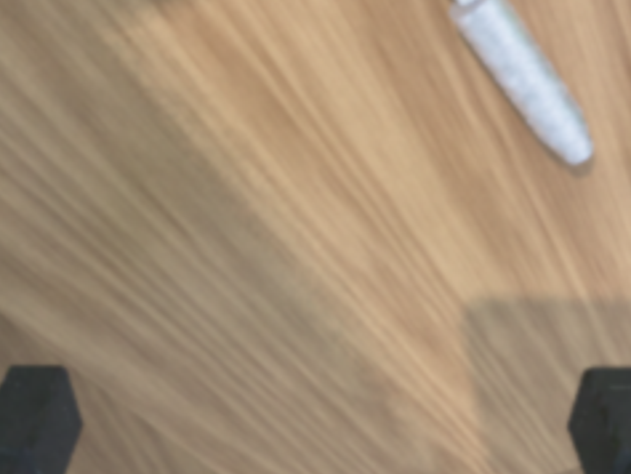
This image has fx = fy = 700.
How far off is the plug @ (504, 46) from whoever took this picture in inches? Answer: 3.9
Compute the depth of point (557, 38) in camera coordinates. [inches] Answer: 4.2
Guess how far point (491, 91) is from the lens. [inches] Answer: 4.4
Depth reading at point (134, 291) in inches? Answer: 5.2
Which of point (166, 94) and point (323, 395) is the camera farther from? Answer: point (323, 395)
